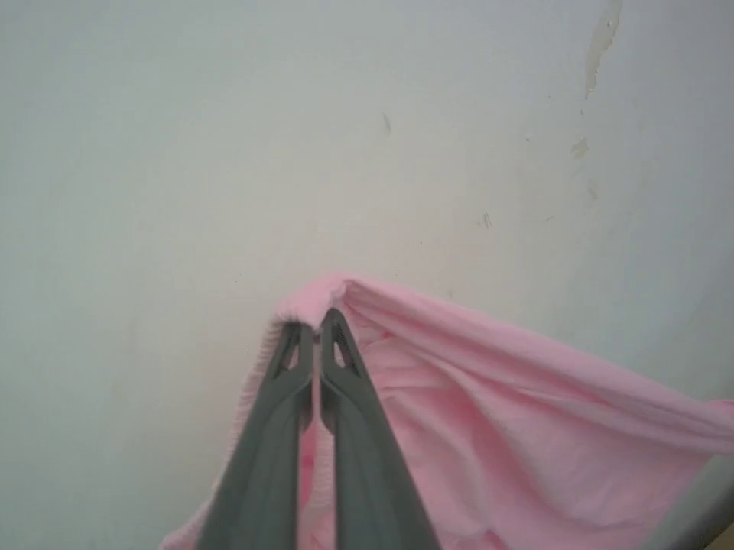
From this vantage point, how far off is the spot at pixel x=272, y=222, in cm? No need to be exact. 27 centimeters
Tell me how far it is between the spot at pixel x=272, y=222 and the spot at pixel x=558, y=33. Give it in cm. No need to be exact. 25 centimeters
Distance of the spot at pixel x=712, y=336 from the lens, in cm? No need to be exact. 54 centimeters
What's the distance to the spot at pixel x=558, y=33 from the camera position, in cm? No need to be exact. 29 centimeters
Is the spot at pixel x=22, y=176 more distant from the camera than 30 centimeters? no
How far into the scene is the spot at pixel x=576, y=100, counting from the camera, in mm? 317 millimeters
